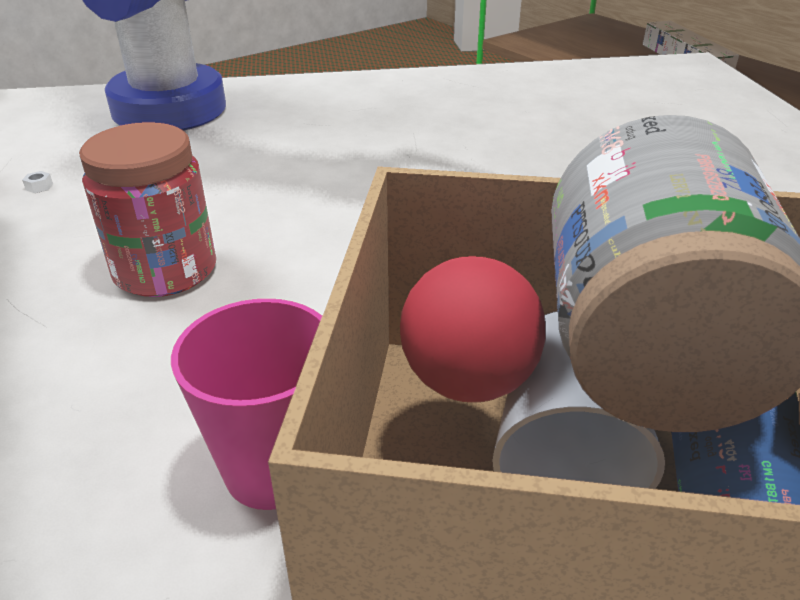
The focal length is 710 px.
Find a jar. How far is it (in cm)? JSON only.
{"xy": [676, 277], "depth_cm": 22.4}
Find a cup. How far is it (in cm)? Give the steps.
Position in the image: (244, 369)
Opposite edges: (215, 463), (255, 299)
Size in pixels = √((255 - 215)² + (463 - 299)²) = 169 px
Physical size ≈ 7.8 cm
Distance from the camera = focal length × physical size / size in pixels = 710 × 7.8 / 169 = 32.8 cm
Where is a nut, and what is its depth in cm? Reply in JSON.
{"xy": [37, 182], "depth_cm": 59.5}
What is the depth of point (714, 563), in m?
0.211
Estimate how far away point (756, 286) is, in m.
0.222
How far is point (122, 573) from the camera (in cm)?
31.5
